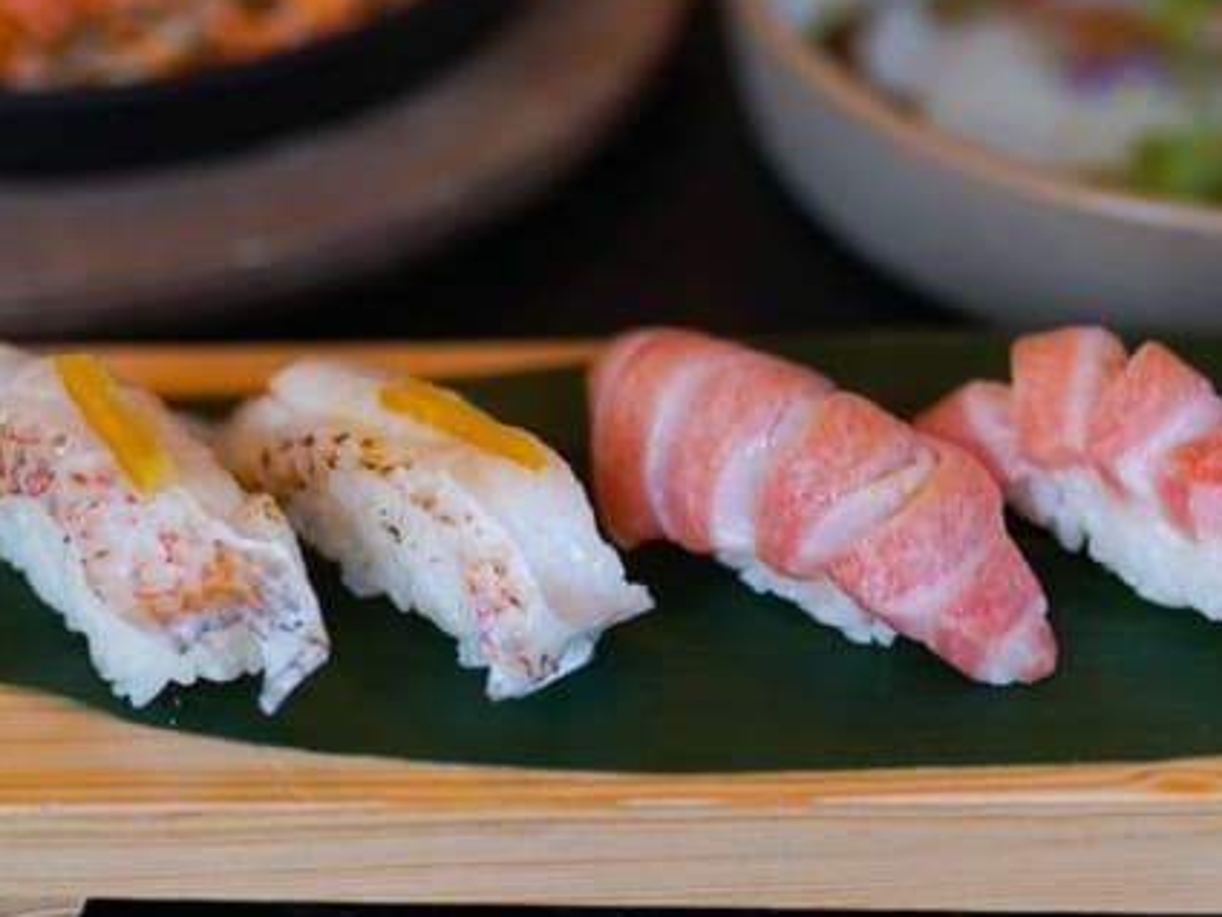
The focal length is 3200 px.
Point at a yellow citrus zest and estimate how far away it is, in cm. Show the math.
Position in the image: (462, 422)
Edges: (384, 384), (546, 459)
Span in the image = sqrt((546 - 384)^2 + (459 - 384)^2) = 179 px
Real span: about 2.4 cm
Depth = focal length * real span / span in the image = 3200 * 2.4 / 179 = 42.9 cm
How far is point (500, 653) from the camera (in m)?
0.417
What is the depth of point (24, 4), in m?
0.551
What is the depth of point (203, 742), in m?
0.416
